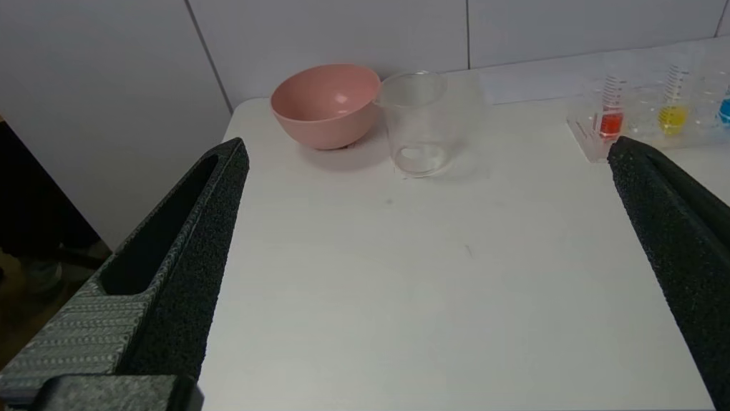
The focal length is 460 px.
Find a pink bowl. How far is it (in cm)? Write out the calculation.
Pixel: (322, 102)
Edges: (271, 106), (376, 106)
Span in the image = 376 - 271 = 105 px
True span ≈ 13.8 cm
Depth = focal length * true span / span in the image = 460 * 13.8 / 105 = 60.5 cm
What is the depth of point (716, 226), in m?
0.088
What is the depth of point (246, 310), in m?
0.453
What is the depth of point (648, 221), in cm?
10.3
